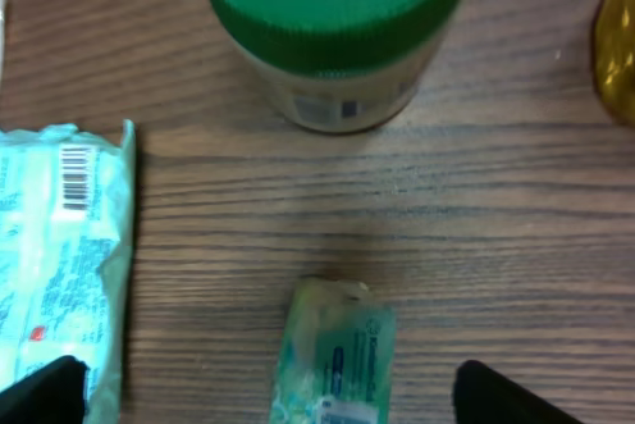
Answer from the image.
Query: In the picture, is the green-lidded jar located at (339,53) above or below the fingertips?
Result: Above
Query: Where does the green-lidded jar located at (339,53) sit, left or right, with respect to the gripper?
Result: Right
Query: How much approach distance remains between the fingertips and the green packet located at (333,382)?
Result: 1.2cm
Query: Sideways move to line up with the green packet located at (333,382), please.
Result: 1.4cm to the right
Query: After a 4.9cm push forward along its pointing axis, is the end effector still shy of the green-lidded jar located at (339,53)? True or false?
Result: False
